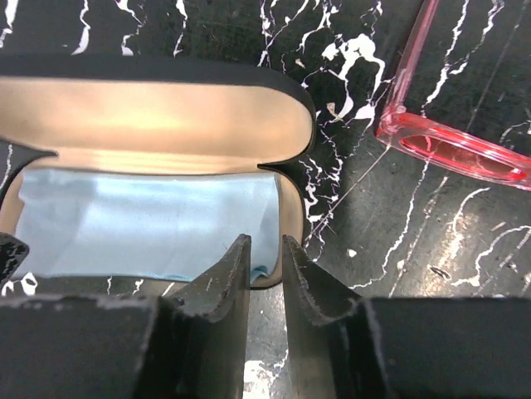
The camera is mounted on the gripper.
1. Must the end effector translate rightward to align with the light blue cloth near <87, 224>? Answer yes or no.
no
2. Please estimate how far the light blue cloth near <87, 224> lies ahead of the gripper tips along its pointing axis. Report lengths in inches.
About 0.9 inches.
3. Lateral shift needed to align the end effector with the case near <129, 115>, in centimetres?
About 6.0 centimetres left, I think.
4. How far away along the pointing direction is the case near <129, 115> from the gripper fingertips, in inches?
Around 1.7 inches forward.
